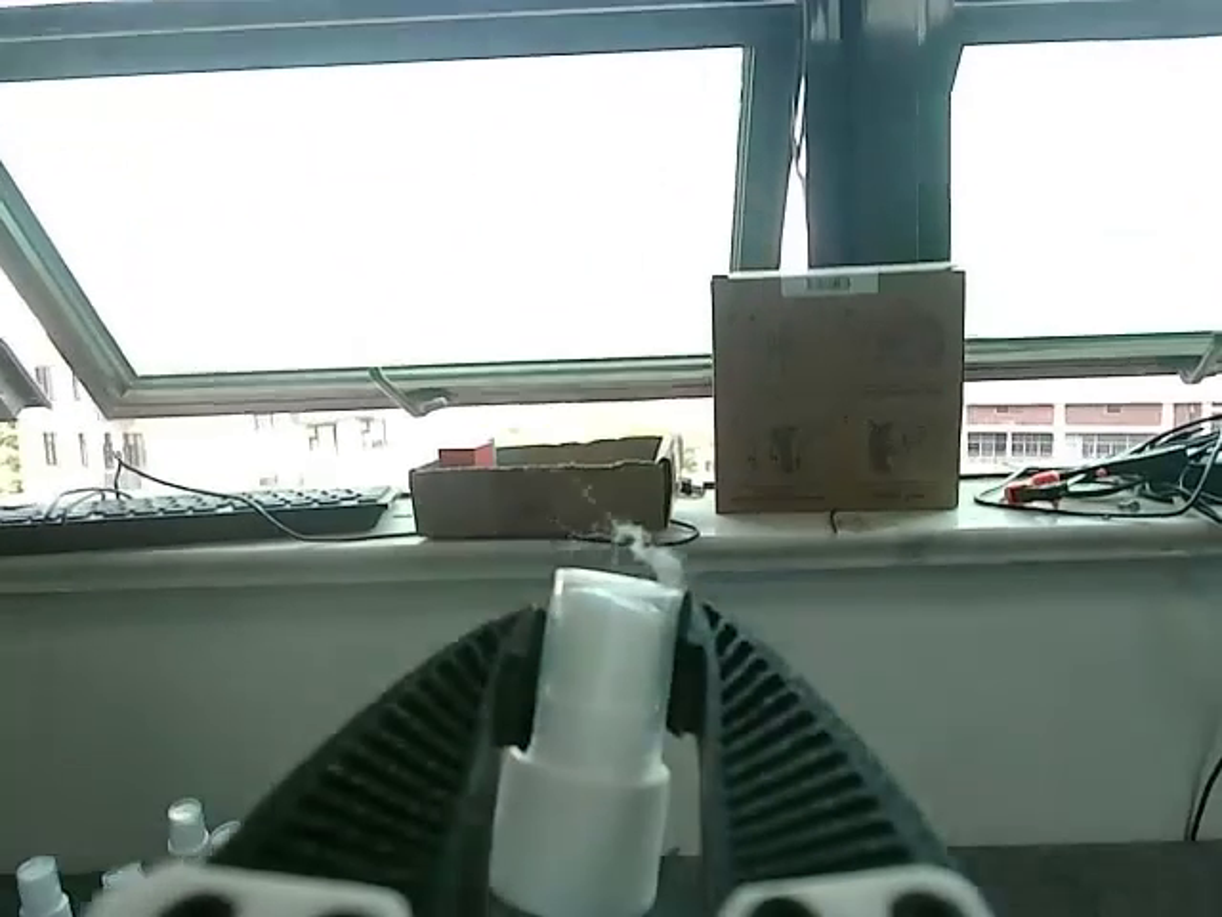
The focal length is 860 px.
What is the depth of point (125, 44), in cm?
79.8
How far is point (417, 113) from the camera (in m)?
0.84
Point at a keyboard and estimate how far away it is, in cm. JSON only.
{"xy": [163, 520], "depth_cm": 62.6}
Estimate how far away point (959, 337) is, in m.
0.62
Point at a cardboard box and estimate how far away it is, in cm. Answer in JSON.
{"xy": [837, 363], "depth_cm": 63.1}
